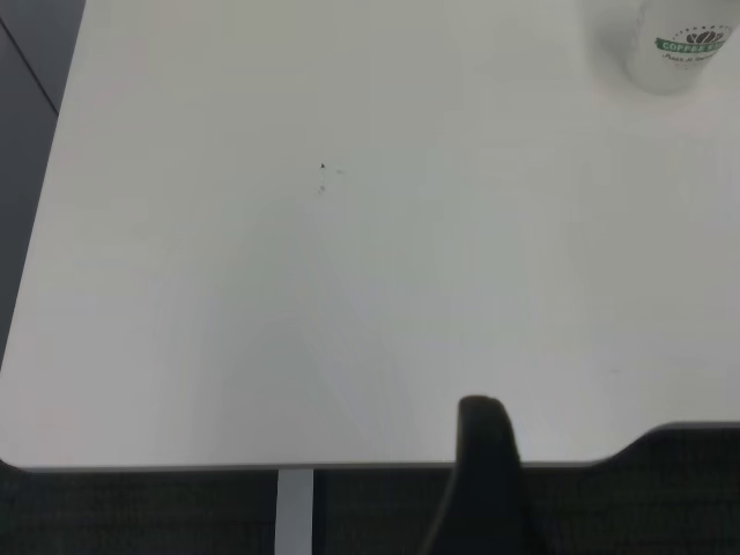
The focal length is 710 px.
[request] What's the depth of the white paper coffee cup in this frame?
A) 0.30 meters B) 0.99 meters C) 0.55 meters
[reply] C)
